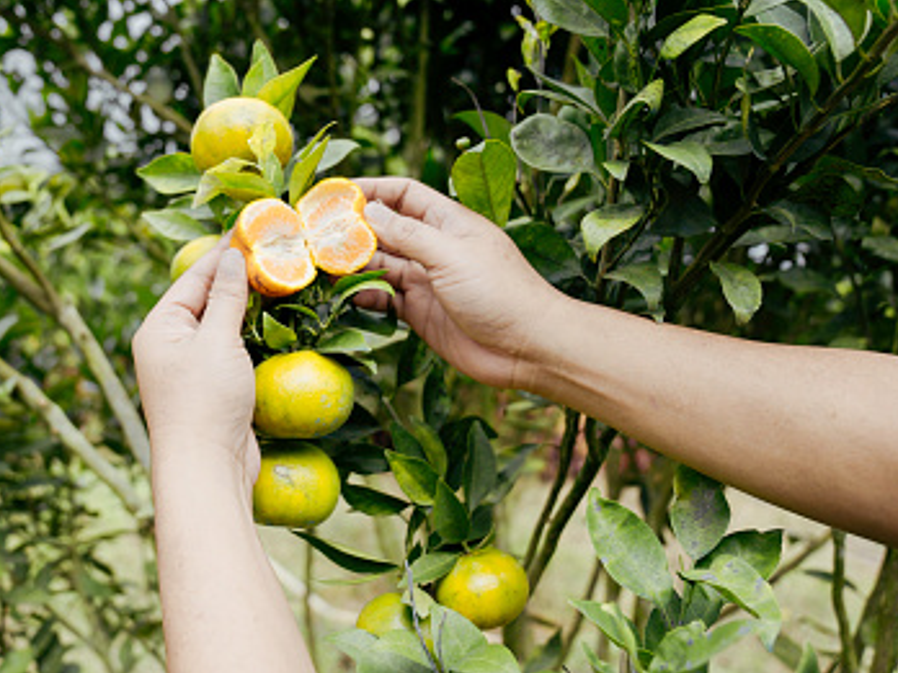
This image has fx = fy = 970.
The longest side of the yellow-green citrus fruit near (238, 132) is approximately 0.069 metres.
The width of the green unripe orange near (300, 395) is 0.066 metres.
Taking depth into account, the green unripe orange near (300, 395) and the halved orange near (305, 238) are 0.114 metres apart.
